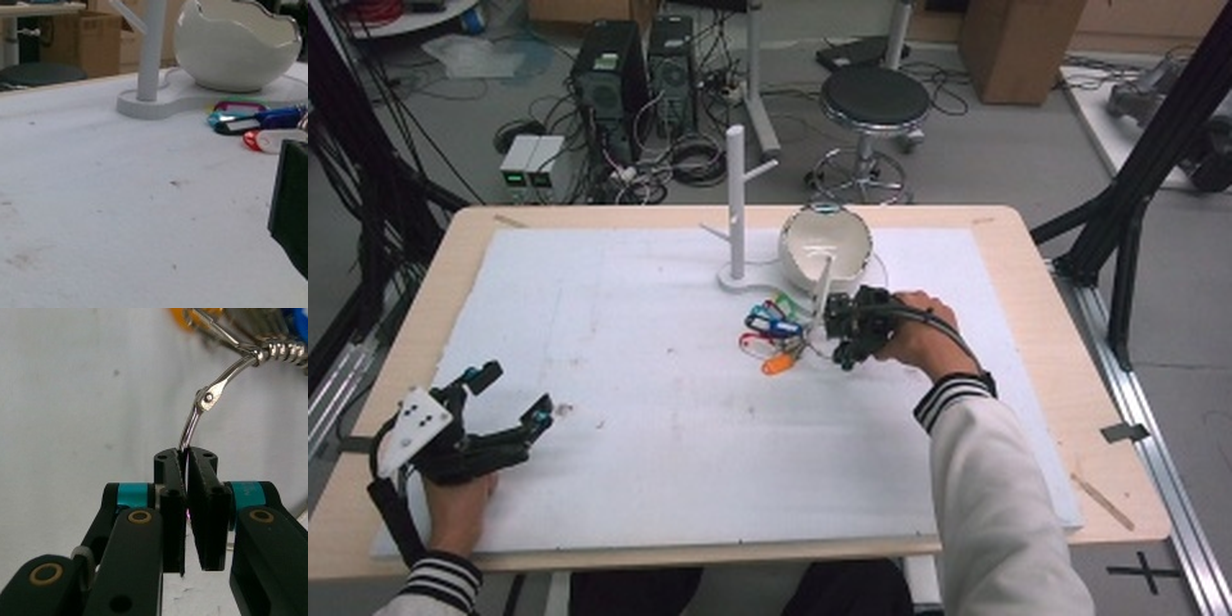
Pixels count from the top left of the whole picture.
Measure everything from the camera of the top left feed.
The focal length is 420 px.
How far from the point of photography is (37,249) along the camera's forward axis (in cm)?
21.3

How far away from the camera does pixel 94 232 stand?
9.29 inches

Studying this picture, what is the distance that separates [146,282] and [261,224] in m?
0.094

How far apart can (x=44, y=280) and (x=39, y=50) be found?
2.194 m

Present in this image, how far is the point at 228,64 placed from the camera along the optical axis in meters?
0.455

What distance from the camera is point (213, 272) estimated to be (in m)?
0.218

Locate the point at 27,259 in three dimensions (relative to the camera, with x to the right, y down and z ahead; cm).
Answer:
(-6.4, 5.4, 20.5)

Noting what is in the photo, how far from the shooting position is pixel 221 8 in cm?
49.4

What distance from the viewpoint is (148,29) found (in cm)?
40.8

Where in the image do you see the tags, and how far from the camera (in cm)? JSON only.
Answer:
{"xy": [270, 117], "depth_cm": 40.9}

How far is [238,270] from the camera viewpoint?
0.728ft

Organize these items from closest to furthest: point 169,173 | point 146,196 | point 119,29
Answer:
1. point 146,196
2. point 169,173
3. point 119,29

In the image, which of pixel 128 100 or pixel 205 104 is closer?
pixel 128 100

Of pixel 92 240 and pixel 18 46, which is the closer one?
pixel 92 240

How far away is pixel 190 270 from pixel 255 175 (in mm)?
139

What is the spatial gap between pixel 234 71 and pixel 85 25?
5.685 feet

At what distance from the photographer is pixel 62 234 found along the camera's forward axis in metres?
0.230

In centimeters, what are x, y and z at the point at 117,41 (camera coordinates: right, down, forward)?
(-19.8, -60.6, 222.4)
